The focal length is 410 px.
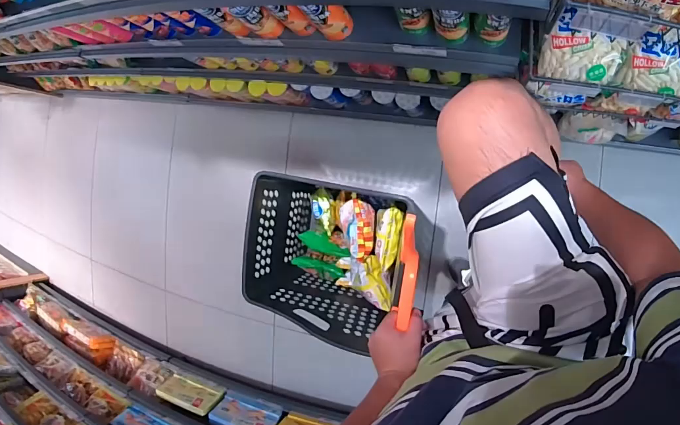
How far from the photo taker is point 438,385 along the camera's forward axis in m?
0.403

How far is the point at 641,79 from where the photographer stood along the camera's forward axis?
0.576m

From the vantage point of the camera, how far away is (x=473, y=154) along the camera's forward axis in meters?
0.402

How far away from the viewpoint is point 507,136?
1.263ft

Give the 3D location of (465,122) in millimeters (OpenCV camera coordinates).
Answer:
(132, -93, 403)

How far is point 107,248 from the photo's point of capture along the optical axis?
1.983m

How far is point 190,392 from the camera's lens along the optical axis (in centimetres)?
153.7

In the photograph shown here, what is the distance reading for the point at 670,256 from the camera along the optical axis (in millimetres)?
370

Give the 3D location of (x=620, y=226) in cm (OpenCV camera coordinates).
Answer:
(36.4, 3.1, 44.0)

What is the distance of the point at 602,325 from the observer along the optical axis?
39.9 centimetres

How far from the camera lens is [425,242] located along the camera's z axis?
1489 millimetres

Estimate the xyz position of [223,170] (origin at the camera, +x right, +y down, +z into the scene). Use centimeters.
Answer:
(-50.5, -17.2, 170.0)

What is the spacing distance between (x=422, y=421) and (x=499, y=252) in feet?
0.667

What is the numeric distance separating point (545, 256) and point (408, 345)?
0.977ft
